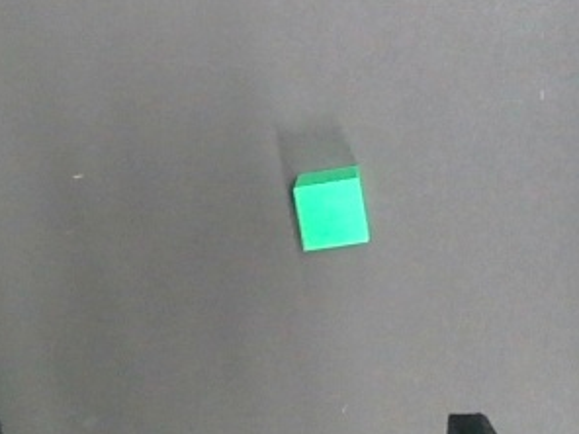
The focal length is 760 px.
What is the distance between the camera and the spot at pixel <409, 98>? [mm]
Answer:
411 mm
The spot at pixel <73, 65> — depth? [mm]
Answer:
420 mm
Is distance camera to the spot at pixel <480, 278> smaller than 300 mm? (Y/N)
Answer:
N
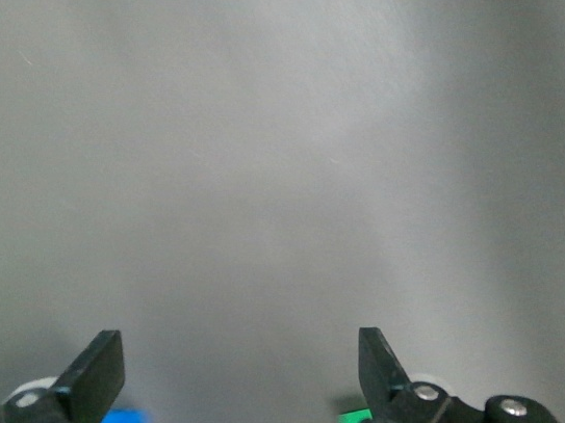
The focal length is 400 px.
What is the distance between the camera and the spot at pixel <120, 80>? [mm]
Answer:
370 mm
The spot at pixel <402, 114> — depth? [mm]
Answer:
339 mm
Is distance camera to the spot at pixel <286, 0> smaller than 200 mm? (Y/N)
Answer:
N
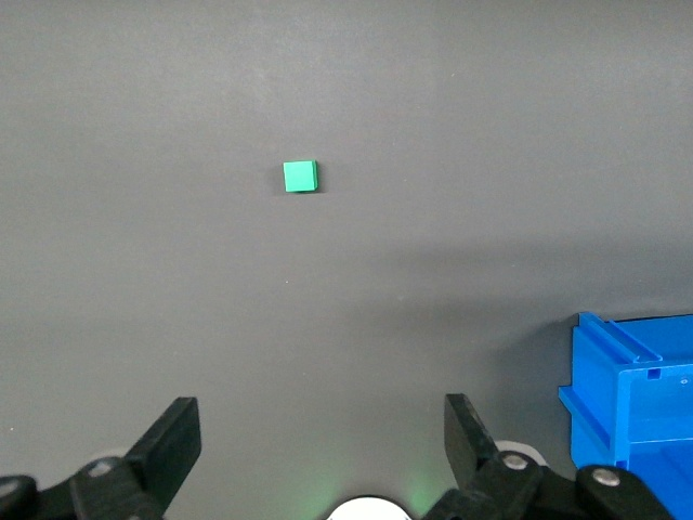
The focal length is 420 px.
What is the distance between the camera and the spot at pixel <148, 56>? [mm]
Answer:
520 mm
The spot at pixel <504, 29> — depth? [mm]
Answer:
497 mm
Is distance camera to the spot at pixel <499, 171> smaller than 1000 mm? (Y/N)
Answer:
Y
